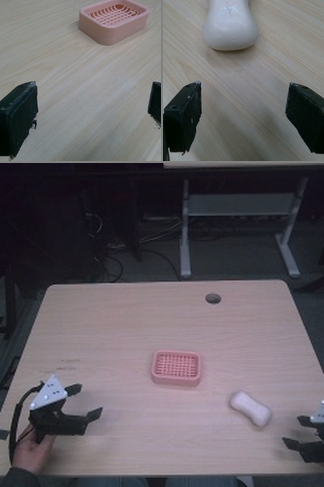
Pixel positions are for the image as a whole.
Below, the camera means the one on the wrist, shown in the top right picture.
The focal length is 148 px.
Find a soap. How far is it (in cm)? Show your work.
Position in the image: (229, 27)
Opposite edges: (203, 25), (256, 25)
Size in pixels = 256 − 203 = 53 px
Real size ≈ 4.7 cm
Depth = focal length × real size ÷ size in pixels = 148 × 4.7 ÷ 53 = 13.1 cm
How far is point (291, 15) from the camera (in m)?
0.161
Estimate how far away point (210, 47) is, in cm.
13.5
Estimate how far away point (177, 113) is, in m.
0.063
